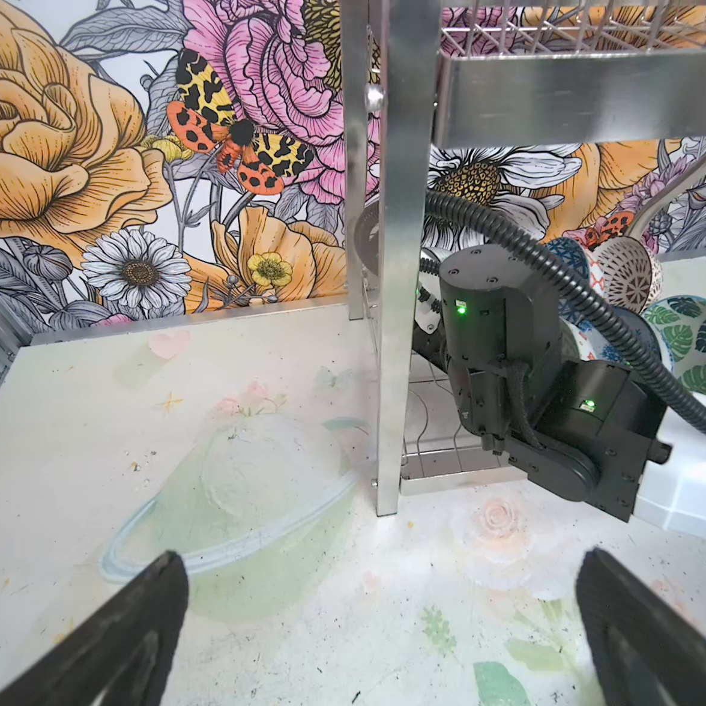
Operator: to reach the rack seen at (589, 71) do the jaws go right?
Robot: Yep
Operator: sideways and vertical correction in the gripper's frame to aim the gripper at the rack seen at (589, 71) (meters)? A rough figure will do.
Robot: 0.08 meters to the right / 0.11 meters up
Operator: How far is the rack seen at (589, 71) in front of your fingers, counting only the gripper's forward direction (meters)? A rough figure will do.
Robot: Approximately 0.12 meters
